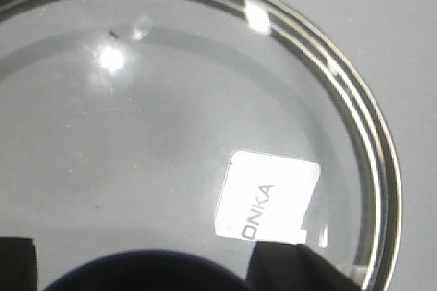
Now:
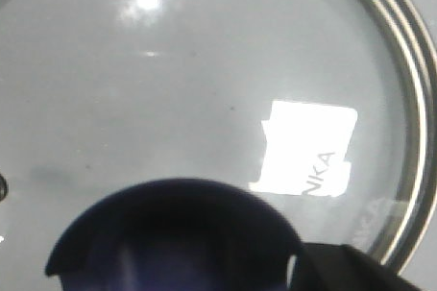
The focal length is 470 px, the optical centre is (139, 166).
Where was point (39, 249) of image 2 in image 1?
hidden
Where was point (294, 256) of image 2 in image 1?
on the gripper
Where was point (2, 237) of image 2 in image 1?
out of view
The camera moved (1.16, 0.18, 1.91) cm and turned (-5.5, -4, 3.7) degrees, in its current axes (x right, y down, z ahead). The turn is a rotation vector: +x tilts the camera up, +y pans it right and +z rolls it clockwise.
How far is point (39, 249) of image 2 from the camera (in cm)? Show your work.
In image 1: hidden, so can't triangulate
Depth by eye ≈ 16.8 cm
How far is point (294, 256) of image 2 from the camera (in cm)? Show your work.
In image 1: it moves with the camera, so can't triangulate
Depth by eye ≈ 11.2 cm
